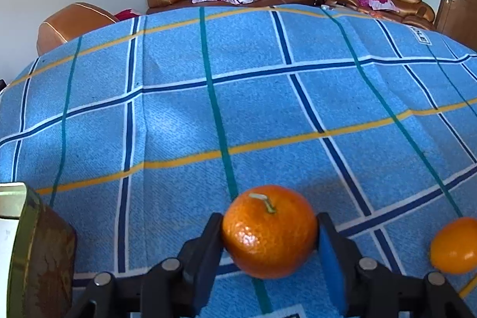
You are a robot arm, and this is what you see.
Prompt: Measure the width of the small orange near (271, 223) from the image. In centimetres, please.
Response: 4.3 centimetres

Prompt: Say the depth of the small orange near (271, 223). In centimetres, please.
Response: 9.4 centimetres

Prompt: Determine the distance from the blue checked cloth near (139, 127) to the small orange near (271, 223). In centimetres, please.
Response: 14.4 centimetres

